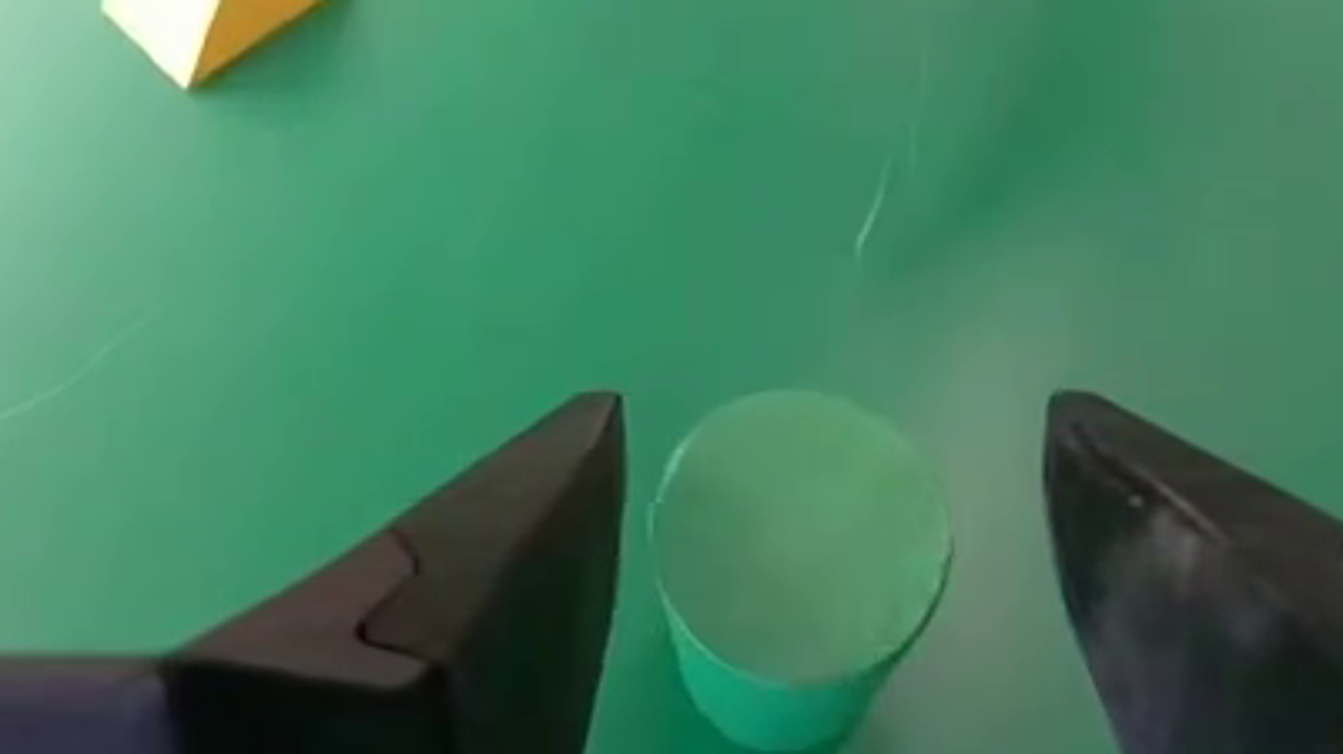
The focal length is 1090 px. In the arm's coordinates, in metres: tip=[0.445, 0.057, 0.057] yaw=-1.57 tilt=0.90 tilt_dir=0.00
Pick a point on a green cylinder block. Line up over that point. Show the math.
Green cylinder block: pixel (802, 568)
Going straight down, the gripper lands at: (846, 454)
Offset right in the image ≈ -0.004 m
Offset up in the image ≈ -0.011 m
Image right, in the arm's axes = (cos(yaw), sin(yaw)) = (cos(-1.57), sin(-1.57)) = (0.001, -1.000)
Image up, in the arm's axes = (-sin(yaw), cos(yaw)) = (1.000, 0.001)
Move = offset right * image right + offset up * image up = -0.004 * (0.001, -1.000) + (-0.011) * (1.000, 0.001) = (-0.011, 0.004) m
Target = tip + move = (0.445, 0.057) + (-0.011, 0.004) = (0.434, 0.061) m
Distance to move = sqrt((-0.011)^2 + 0.004^2) = 0.012 m
Lined up to begin with (within 0.02 m)? 0.012 < 0.02, so yes
